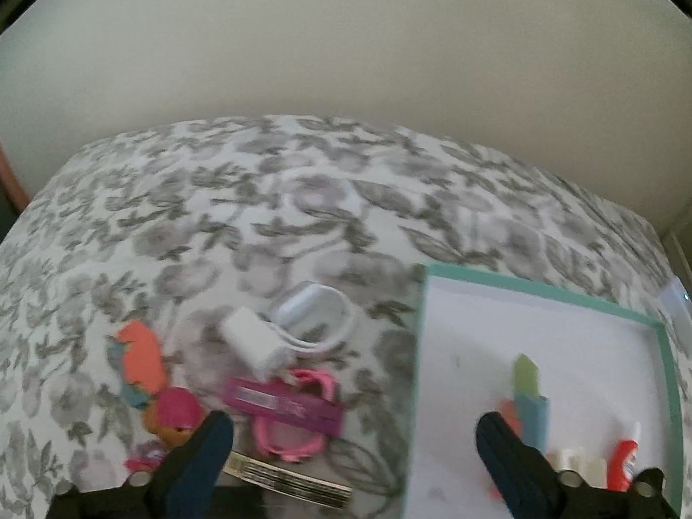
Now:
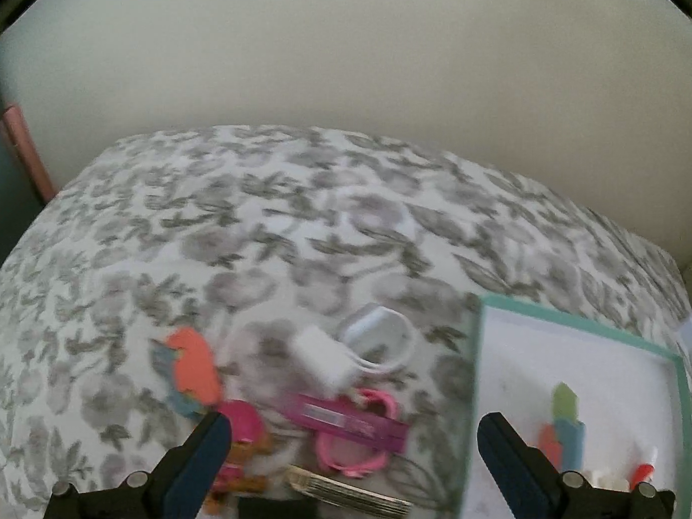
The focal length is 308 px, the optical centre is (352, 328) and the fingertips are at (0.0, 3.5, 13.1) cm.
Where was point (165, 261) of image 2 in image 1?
[120, 259]
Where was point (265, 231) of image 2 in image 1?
[209, 221]
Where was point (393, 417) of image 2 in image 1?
[329, 397]
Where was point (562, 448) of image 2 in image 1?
[522, 425]
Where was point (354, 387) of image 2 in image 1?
[286, 368]
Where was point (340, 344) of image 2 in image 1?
[272, 325]
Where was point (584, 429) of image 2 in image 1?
[548, 404]
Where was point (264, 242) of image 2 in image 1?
[210, 231]
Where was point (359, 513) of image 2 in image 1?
[301, 500]
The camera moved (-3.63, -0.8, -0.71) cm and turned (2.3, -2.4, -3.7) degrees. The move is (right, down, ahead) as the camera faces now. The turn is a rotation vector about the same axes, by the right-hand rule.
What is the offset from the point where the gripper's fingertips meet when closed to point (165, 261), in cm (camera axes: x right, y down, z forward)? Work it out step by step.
In image 1: (120, 259)
Lens distortion: too large to triangulate
Depth ~ 27.6 cm
Right of the camera ~ -19.7 cm
Down from the camera ~ -7.2 cm
From the fingertips = (right, down, depth) - fingertips = (-19.7, -7.2, 27.6) - (0.0, 3.5, 13.1) = (-19.7, -10.7, 14.5) cm
If I closed now, would that point be between the fingertips? no
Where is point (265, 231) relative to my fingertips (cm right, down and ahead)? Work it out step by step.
In image 1: (209, 221)
Lens distortion: too large to triangulate
Depth ~ 28.7 cm
Right of the camera ~ -8.6 cm
Down from the camera ~ -9.6 cm
From the fingertips = (right, down, depth) - fingertips = (-8.6, -9.6, 28.7) - (0.0, 3.5, 13.1) = (-8.6, -13.1, 15.6) cm
If I closed now, would that point be between the fingertips? no
